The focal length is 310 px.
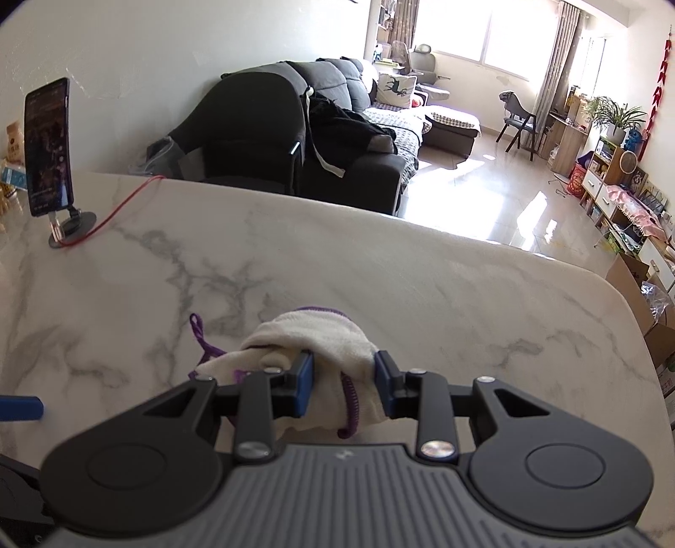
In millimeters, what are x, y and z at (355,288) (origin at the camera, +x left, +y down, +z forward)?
(-6, 6, 275)

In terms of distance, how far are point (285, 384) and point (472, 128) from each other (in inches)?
123.73

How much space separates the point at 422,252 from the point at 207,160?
0.929 m

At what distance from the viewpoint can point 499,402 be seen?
71mm

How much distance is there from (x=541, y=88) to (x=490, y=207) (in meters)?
2.939

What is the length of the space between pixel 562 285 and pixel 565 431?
32.9cm

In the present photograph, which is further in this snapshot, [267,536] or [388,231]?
[388,231]

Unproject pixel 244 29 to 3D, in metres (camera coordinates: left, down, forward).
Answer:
(0.468, -1.136, 1.017)

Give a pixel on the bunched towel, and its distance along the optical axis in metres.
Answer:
(304, 336), 0.140 metres

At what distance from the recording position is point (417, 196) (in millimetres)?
2070

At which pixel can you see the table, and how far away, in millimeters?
[422, 273], 299 millimeters

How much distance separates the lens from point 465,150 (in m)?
2.730

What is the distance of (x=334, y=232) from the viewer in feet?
1.098

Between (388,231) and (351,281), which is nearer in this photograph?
(351,281)

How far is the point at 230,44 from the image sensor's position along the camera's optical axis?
39.01 inches

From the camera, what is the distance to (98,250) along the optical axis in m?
0.277

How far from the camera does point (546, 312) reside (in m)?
0.275

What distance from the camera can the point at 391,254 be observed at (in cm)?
31.5
